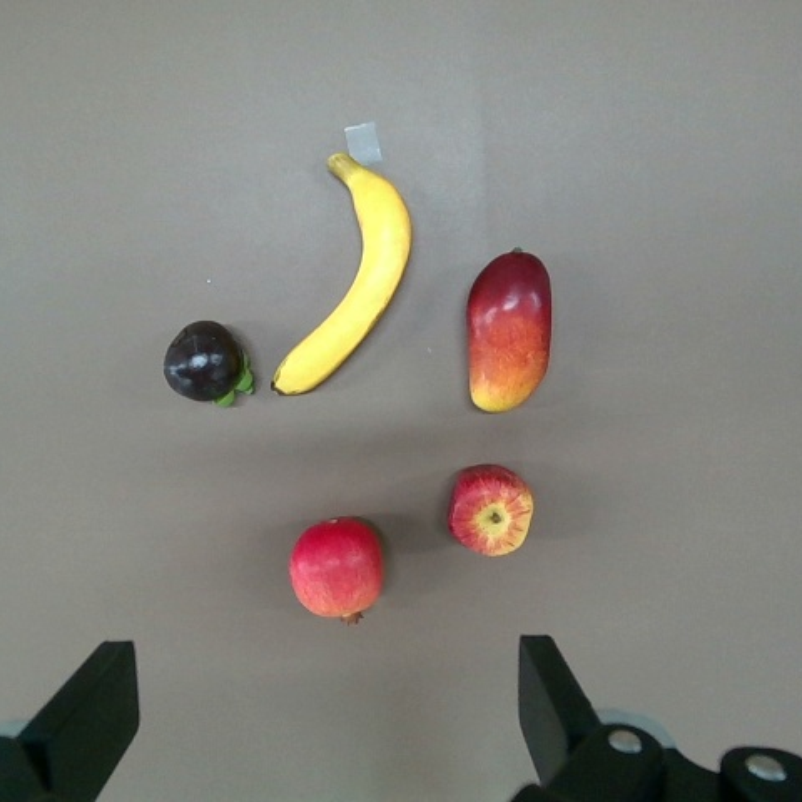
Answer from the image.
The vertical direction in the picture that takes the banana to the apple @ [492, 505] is down.
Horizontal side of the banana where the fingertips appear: left
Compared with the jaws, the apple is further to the right in the image.
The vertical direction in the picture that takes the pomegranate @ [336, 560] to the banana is up.
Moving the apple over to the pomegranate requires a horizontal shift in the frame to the left.
